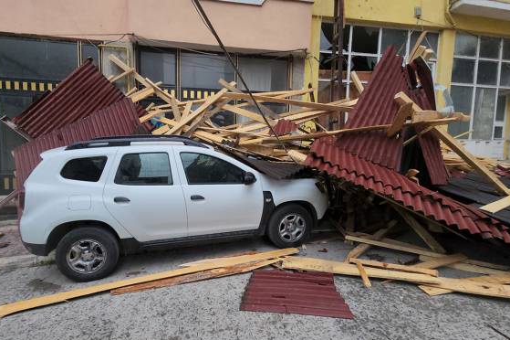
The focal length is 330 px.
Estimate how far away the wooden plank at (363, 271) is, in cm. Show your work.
Edge pixels: (356, 259), (369, 287)
True span ≈ 38.9 cm
Span in the image = sqrt((369 - 356)^2 + (287 - 259)^2) = 31 px
Distance = focal length * true span / span in the image = 330 * 38.9 / 31 = 414.1 cm
